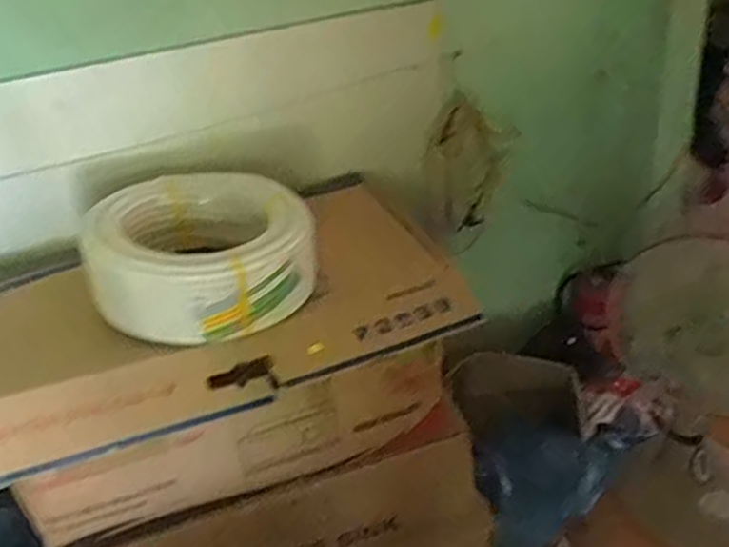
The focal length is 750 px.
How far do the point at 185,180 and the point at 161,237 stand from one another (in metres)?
0.135

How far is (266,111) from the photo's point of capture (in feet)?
6.564

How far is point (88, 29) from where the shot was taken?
1787 millimetres

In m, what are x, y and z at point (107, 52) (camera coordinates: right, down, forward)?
(-0.638, -0.546, 1.849)

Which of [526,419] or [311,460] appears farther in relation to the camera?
[526,419]

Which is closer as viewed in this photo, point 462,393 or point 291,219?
point 291,219

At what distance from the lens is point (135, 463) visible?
1360 mm

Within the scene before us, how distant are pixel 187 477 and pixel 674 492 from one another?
1.181 metres

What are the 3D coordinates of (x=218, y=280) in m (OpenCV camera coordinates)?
(-0.242, 0.012, 1.234)

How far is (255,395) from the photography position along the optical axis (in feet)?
4.427

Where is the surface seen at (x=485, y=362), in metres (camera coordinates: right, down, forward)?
(0.294, 0.215, 1.806)

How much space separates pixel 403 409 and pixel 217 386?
1.302 ft

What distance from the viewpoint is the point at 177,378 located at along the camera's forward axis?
4.255ft

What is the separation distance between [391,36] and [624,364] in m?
1.072

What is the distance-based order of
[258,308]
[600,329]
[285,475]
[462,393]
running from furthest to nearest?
[600,329], [462,393], [285,475], [258,308]

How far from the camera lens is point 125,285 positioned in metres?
1.245

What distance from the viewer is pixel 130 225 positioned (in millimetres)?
1539

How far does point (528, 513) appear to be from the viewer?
1.760 m

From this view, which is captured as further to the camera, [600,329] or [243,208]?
[600,329]

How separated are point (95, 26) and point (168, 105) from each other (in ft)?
0.878

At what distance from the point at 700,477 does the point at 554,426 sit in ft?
1.276

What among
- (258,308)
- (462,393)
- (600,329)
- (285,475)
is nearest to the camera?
(258,308)

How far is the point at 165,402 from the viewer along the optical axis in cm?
130.5
